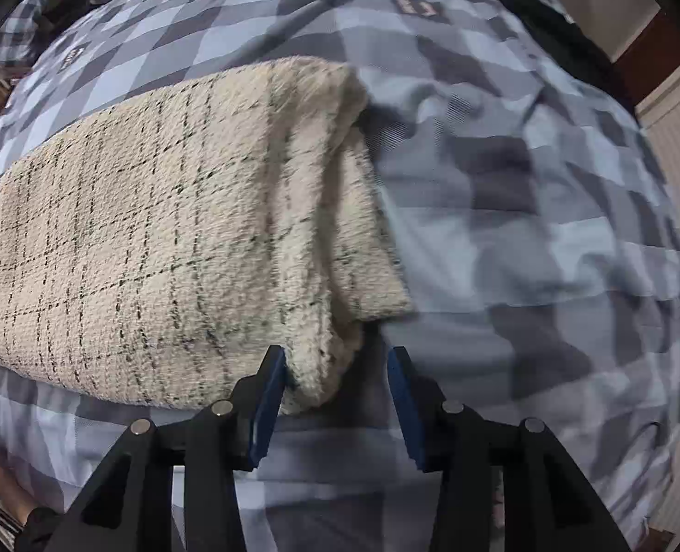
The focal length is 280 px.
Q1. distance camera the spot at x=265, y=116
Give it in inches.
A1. About 4.2 inches.

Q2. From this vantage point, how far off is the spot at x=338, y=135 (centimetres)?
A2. About 12.9 centimetres.

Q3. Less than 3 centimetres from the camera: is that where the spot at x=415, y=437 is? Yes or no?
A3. No.

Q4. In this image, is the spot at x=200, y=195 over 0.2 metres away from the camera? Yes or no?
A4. No.

